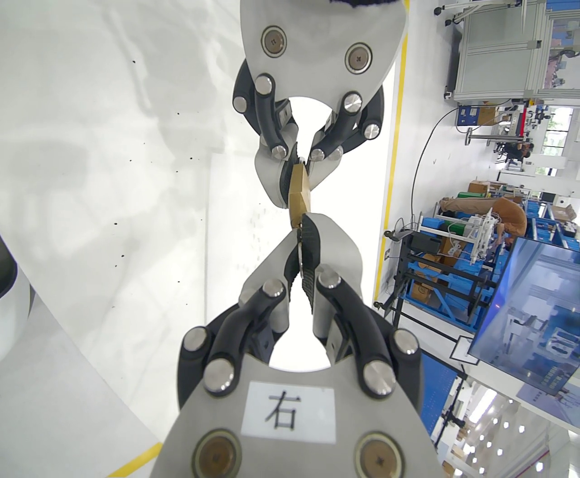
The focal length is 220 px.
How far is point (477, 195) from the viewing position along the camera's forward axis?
14.848 ft

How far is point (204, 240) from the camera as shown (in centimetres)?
26.8

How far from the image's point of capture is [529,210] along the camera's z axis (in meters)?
5.23

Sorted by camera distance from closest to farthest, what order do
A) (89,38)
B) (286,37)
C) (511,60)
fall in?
(286,37) < (89,38) < (511,60)

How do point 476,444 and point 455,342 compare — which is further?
point 476,444

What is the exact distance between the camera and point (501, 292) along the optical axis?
1.89 m

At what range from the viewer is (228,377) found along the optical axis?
0.06m

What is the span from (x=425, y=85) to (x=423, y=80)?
73 mm

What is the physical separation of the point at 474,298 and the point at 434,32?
2.69 meters

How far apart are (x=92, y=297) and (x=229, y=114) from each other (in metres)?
0.25

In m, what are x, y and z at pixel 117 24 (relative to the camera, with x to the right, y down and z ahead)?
(-0.152, -0.172, 0.161)

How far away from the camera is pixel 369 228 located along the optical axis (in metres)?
0.55

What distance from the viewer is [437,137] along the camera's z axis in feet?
8.83

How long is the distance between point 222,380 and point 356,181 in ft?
1.44

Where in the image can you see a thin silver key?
(300,256)

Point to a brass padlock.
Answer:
(300, 192)

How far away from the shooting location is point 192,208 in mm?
248

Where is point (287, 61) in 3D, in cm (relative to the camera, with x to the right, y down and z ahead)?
(-0.4, -8.6, 11.1)

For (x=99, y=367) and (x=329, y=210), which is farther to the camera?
(x=329, y=210)
